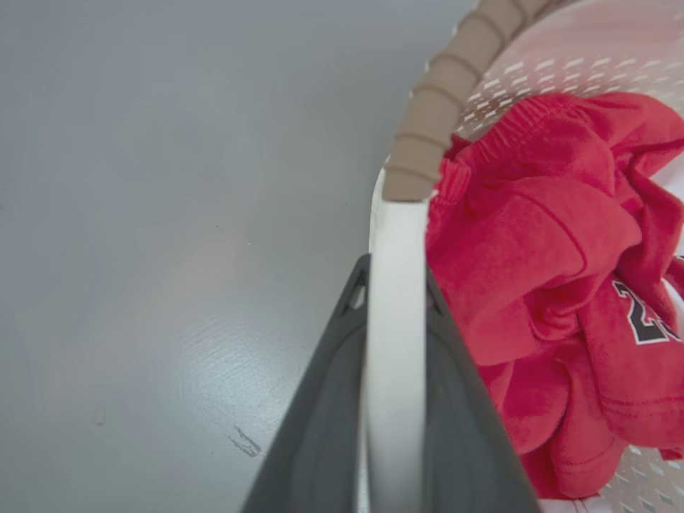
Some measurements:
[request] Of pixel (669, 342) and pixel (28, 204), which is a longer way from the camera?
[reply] pixel (28, 204)
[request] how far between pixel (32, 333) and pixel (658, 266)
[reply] roughly 31.9 cm
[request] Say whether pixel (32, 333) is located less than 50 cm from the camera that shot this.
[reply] yes
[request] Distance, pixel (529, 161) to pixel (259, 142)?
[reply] roughly 14.4 cm
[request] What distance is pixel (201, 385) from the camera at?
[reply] roughly 22.6 cm
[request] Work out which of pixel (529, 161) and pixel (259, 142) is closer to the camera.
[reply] pixel (529, 161)
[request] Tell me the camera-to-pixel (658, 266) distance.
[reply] roughly 12.8 cm
